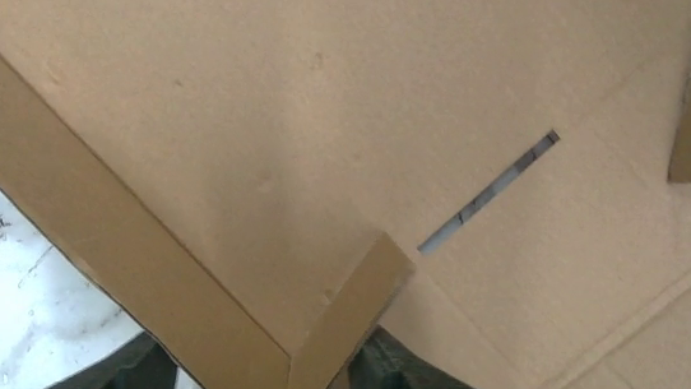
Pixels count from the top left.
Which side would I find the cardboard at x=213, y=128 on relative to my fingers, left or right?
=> left
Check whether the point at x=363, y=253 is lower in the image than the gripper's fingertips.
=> no
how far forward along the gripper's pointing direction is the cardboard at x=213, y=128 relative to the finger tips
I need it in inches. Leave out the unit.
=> 2.6
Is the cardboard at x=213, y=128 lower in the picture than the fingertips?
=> no
